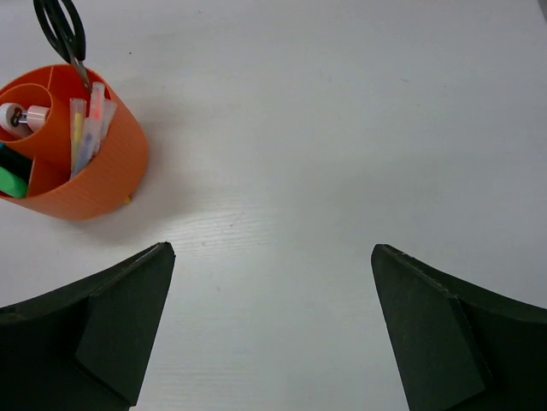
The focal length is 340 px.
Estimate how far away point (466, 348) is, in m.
0.077
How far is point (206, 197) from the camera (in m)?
0.377
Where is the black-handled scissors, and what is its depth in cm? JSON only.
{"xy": [60, 31], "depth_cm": 30.7}
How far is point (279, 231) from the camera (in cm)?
35.5
